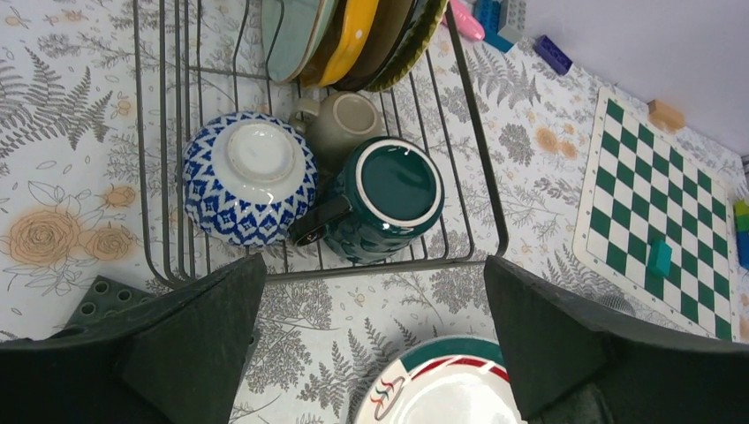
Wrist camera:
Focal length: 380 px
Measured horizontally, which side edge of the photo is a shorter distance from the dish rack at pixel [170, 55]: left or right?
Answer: Left.
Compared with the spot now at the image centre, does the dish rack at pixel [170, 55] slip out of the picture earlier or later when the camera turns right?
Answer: Earlier.
